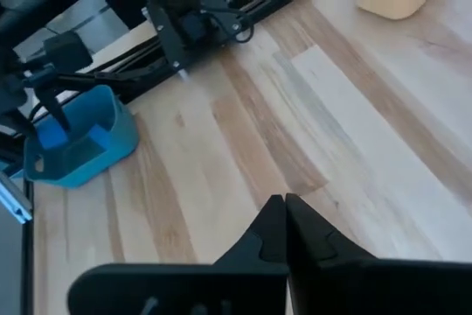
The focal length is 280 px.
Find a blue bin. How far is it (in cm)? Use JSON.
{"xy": [78, 153], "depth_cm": 44.8}
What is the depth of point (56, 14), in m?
0.66
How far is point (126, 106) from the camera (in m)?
0.47
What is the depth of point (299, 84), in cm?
37.6
